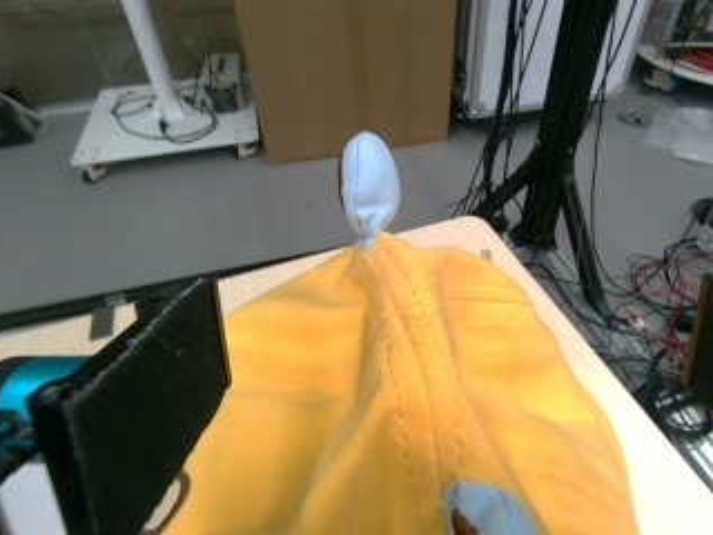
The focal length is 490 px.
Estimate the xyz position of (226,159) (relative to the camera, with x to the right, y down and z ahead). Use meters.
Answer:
(-0.515, -0.433, 1.995)

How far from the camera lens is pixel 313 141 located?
1920 millimetres

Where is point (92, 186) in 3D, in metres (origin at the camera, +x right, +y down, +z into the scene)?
(-0.983, -0.306, 1.913)

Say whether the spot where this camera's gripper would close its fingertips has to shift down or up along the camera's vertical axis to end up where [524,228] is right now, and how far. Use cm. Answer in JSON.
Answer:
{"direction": "up", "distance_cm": 12.5}

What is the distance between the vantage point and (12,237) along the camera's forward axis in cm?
172.7

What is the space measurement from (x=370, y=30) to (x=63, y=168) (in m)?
1.33

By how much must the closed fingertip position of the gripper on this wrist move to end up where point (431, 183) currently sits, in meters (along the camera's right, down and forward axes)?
(0.264, -0.321, 1.697)

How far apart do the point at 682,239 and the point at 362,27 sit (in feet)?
4.18

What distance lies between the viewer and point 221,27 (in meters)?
2.21

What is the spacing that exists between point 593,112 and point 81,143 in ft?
7.03

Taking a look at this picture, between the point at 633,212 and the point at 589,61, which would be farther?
the point at 633,212

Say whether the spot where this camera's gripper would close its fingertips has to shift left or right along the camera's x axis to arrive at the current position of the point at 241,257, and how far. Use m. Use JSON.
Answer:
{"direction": "left", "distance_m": 0.377}

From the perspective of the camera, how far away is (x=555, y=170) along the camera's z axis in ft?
4.09

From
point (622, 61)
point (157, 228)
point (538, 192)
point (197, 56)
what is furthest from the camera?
point (197, 56)

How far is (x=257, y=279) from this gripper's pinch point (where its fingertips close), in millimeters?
461

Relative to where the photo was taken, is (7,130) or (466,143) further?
(7,130)

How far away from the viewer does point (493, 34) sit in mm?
1642

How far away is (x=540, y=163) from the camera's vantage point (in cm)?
126.4

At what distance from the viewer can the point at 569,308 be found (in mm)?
1296

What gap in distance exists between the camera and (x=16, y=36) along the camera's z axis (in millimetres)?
2138

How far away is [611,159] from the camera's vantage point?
1833 mm

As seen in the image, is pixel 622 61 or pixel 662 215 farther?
pixel 622 61

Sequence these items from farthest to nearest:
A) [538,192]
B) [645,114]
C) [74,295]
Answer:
[645,114] → [74,295] → [538,192]

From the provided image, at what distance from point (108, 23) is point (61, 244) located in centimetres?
110.3

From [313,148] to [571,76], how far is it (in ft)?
3.55

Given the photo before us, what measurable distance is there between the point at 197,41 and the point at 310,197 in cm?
102.9

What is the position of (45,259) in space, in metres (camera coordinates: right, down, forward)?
(-0.978, -0.025, 1.629)
